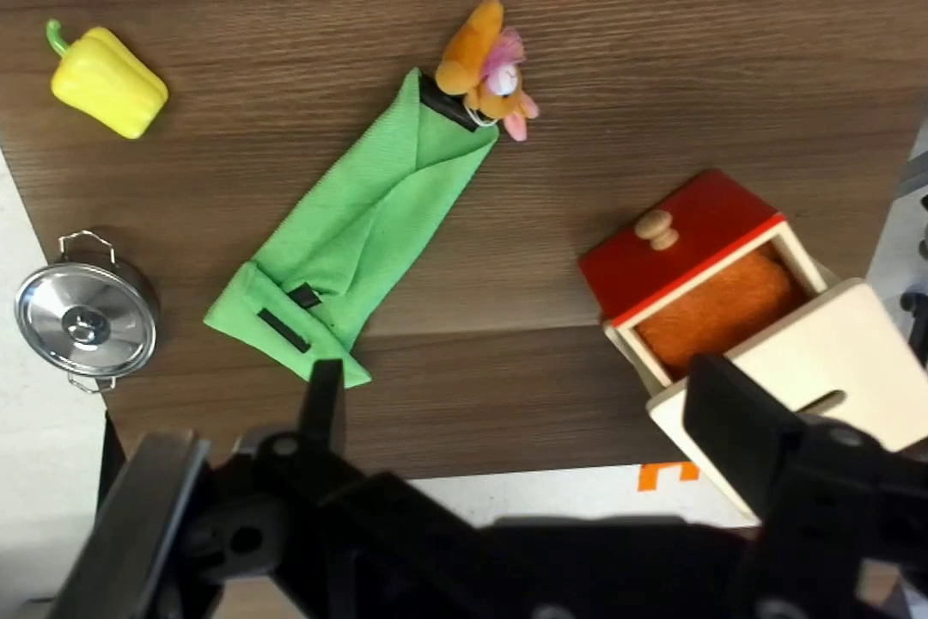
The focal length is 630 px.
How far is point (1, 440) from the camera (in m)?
1.44
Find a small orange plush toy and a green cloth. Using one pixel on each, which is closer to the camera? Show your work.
Small orange plush toy: at (478, 74), depth ≈ 37.3 cm
Green cloth: at (344, 246), depth ≈ 44.9 cm
Depths: 37.3 < 44.9
Answer: small orange plush toy
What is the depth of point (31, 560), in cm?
166.8
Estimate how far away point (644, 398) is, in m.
0.56
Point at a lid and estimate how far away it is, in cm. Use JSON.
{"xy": [85, 316], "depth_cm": 45.4}
